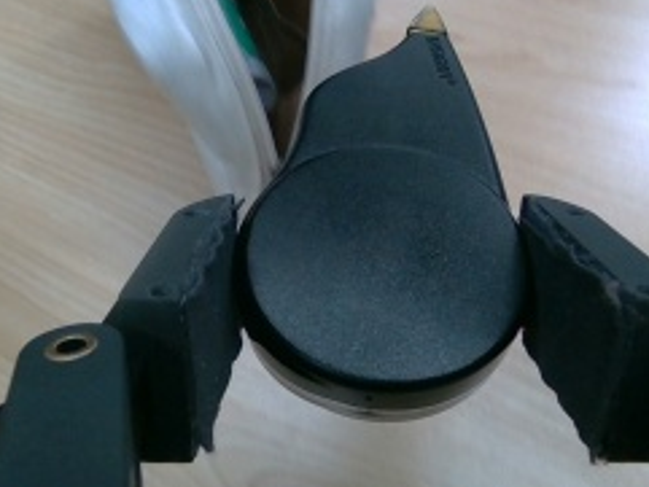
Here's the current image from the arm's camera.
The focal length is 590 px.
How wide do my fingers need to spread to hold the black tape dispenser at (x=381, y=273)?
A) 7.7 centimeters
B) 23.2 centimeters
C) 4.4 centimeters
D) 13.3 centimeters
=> C) 4.4 centimeters
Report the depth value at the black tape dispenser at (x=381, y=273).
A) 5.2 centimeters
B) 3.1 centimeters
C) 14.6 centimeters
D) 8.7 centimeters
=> D) 8.7 centimeters
